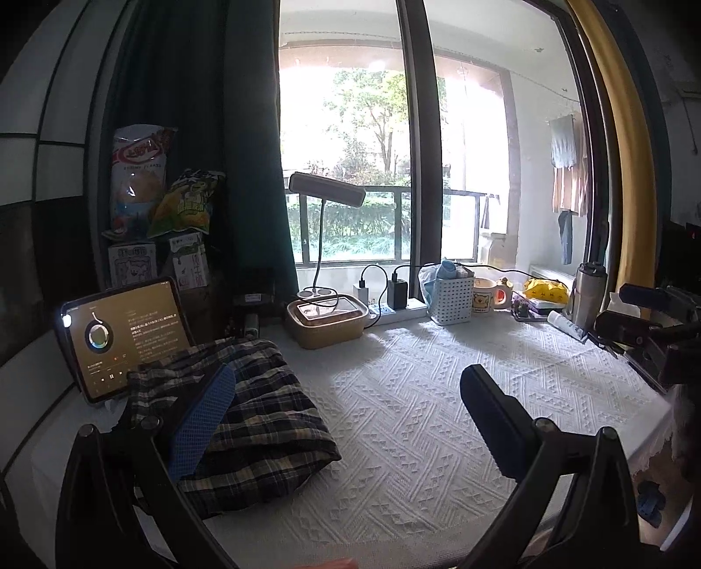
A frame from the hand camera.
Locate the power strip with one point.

[394, 309]

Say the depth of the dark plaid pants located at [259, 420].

260 mm.

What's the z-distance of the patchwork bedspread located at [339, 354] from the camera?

Patchwork bedspread not visible.

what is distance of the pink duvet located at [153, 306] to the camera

Pink duvet not found.

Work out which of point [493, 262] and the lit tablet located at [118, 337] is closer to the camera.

The lit tablet located at [118, 337].

